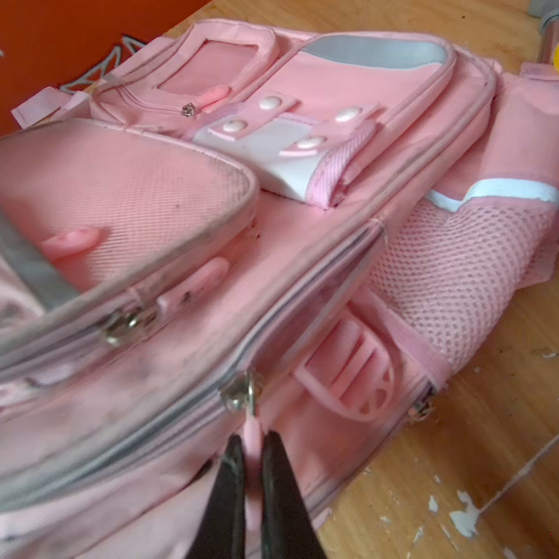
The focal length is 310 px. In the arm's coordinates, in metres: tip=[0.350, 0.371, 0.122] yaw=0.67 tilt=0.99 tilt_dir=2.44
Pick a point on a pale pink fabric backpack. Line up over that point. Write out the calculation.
Pale pink fabric backpack: at (117, 194)
Spot straight below the gripper: (303, 449)
Offset right in the image ≈ -0.062 m
Offset up in the image ≈ 0.099 m
Image right, in the arm's axes = (cos(yaw), sin(yaw)) = (cos(0.67), sin(0.67)) = (0.784, 0.621)
Image up, in the arm's axes = (-sin(yaw), cos(yaw)) = (-0.621, 0.784)
Move = offset right × image right + offset up × image up = -0.062 × (0.784, 0.621) + 0.099 × (-0.621, 0.784) = (-0.110, 0.039) m
Goal = tip + move = (0.350, 0.371) + (-0.110, 0.039) = (0.240, 0.410) m
Length of the move = √((-0.110)² + 0.039²) = 0.117 m
Lined up before the move (within 0.02 m)? 0.117 ≥ 0.02, so no
